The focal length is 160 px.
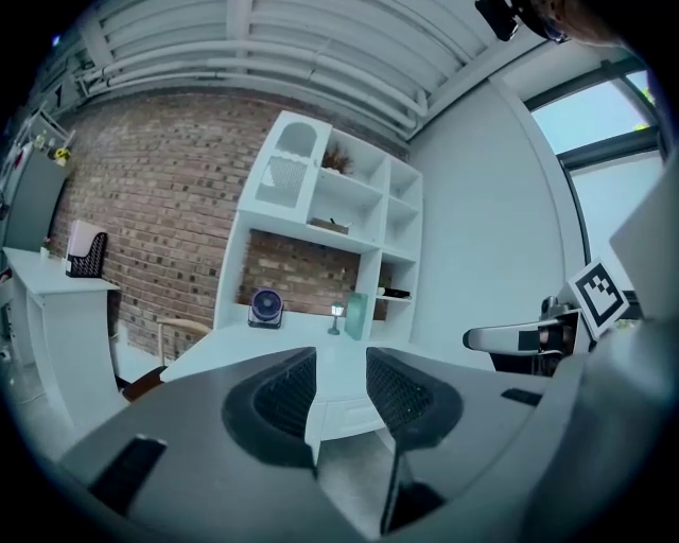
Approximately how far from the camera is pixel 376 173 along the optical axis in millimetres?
1008

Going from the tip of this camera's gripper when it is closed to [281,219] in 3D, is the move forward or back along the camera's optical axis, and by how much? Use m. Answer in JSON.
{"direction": "forward", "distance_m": 0.535}

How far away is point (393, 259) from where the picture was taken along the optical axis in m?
0.97

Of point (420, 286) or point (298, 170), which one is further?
point (420, 286)

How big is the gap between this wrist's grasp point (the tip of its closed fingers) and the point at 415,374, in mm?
57

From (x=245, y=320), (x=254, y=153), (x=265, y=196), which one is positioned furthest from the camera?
(x=254, y=153)

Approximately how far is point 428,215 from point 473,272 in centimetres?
58.1

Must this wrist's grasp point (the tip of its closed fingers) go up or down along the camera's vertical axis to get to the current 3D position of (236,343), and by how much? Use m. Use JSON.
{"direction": "down", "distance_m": 0.217}

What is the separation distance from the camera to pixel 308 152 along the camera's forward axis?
27.71 inches

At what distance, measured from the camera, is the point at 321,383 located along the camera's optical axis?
0.39 meters

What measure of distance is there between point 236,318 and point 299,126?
108.5cm

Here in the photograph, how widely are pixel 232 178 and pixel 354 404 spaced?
1265mm

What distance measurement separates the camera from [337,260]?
1068 millimetres

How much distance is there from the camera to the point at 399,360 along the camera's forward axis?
76 mm

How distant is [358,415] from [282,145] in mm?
1072

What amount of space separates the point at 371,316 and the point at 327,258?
47.0cm

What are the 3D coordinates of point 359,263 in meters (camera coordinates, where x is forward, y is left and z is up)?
(1.129, -0.123, 0.035)

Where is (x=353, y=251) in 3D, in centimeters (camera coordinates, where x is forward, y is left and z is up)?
(101.9, -7.7, 10.6)

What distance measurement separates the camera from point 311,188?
687mm

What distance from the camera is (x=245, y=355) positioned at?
429 millimetres

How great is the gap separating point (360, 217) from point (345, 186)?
27.7cm

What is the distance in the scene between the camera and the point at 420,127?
3.592 ft

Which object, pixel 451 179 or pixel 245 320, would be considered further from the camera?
pixel 451 179

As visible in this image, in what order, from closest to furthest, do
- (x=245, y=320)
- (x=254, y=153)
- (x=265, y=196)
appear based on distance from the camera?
(x=265, y=196), (x=245, y=320), (x=254, y=153)

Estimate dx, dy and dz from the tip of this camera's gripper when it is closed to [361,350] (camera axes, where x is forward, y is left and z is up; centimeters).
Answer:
(57.2, -8.1, -32.1)

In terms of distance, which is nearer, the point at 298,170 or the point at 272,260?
the point at 298,170

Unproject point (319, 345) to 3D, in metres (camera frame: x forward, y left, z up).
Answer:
(0.673, 0.097, -0.343)
